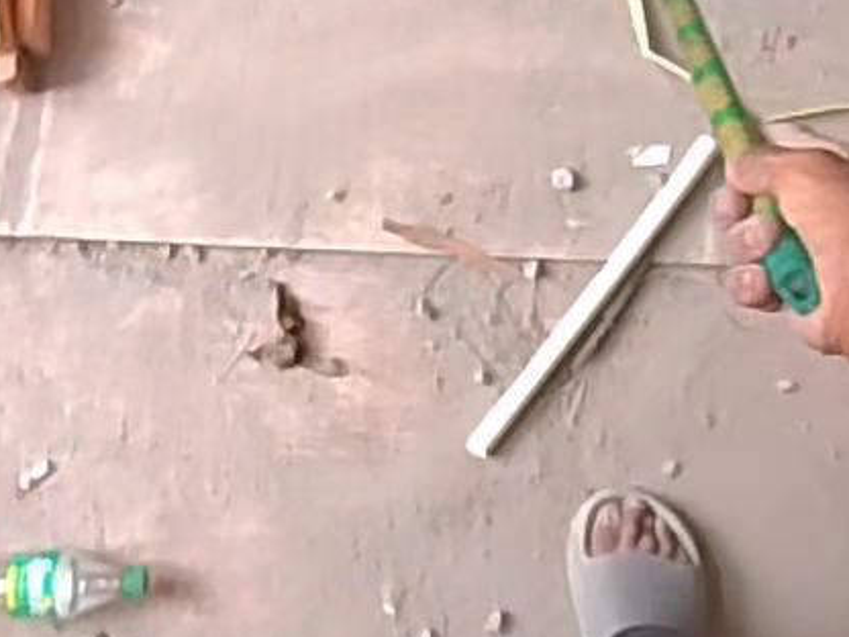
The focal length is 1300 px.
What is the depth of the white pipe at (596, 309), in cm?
122.2
